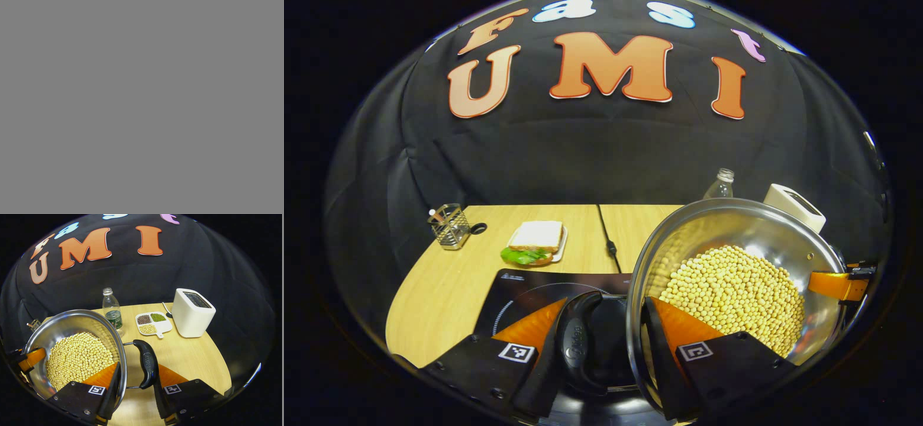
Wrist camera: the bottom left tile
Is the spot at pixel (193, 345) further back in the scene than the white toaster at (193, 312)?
Yes
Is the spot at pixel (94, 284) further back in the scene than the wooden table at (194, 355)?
Yes
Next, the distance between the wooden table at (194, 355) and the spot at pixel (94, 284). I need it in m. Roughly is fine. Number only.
0.60
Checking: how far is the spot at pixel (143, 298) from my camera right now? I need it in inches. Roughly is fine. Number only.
23
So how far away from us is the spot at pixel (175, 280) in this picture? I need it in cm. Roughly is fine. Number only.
51
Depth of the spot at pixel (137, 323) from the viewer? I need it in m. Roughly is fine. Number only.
0.35
